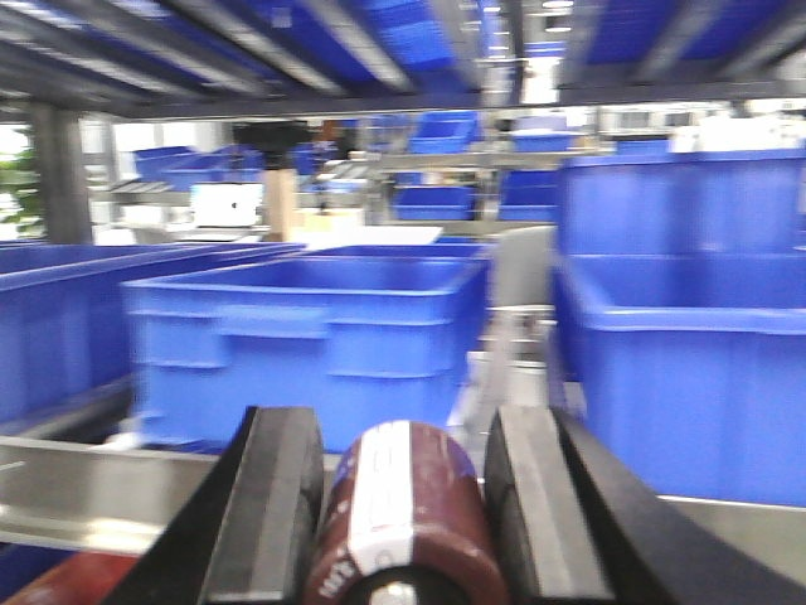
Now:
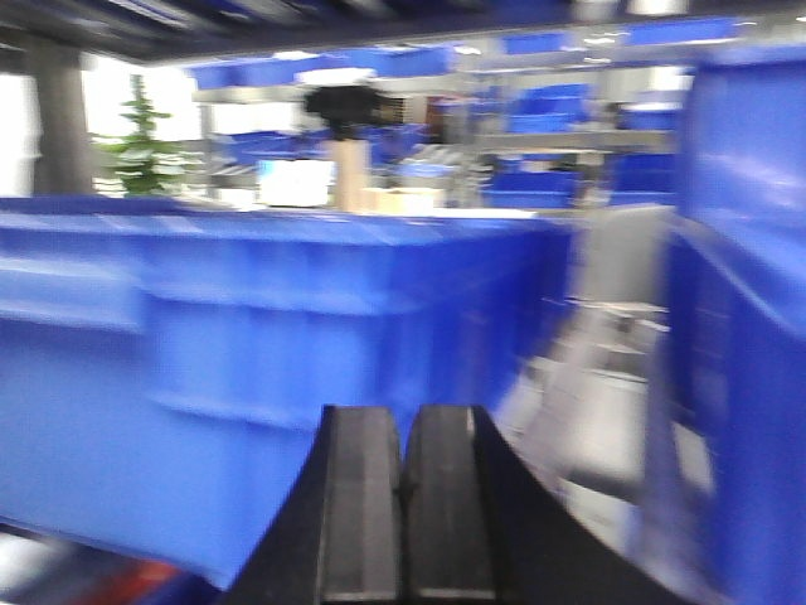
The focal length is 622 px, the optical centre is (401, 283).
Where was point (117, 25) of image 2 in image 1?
[111, 94]
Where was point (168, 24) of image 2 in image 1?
[155, 91]
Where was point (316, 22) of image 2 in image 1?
[281, 94]
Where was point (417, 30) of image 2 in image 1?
[366, 105]
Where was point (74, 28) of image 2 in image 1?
[73, 95]
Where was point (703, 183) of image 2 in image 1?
[583, 244]
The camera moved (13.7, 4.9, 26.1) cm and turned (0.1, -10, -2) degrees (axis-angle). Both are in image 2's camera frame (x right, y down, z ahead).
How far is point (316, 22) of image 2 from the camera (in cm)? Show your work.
Same point in image 1: (281, 94)
Lens distortion: small
With the camera's turn undone = (281, 94) rotated by (-0.1, 10, 2) degrees = (398, 96)
Shift in x = 398 - 316 = 82 px
Pixels from centre = 398 - 401 = -3 px
Depth = (focal length · move right - pixels from centre · move ahead) / shift = (622 · 13.7 - (-3) · 26.1) / 82 = (8521.4 - (-78.3)) / 82 = 8599.7 / 82 = 104.9 cm
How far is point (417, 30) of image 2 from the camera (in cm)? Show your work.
Same point in image 1: (366, 105)
Lens distortion: small
With the camera's turn undone = (366, 105) rotated by (-0.1, 10, 2) degrees = (481, 106)
Shift in y = 106 - 30 = 76 px
Pixels from centre = 106 - 283 = -177 px
Depth = (focal length · move down - pixels from centre · move ahead) / shift = (622 · 4.9 - (-177) · 26.1) / 76 = (3047.8 - (-4619.7)) / 76 = 7667.5 / 76 = 100.9 cm
